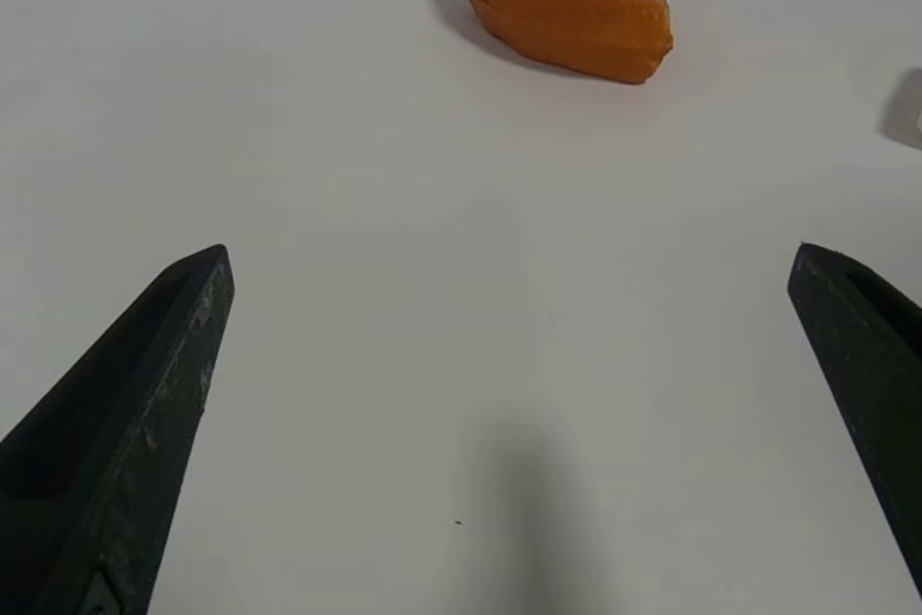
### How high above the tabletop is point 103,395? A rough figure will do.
104 millimetres

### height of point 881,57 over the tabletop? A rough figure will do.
0 millimetres

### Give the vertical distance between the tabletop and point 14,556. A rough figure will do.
110 millimetres

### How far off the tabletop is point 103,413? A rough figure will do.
105 millimetres

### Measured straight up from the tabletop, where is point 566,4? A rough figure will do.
29 millimetres

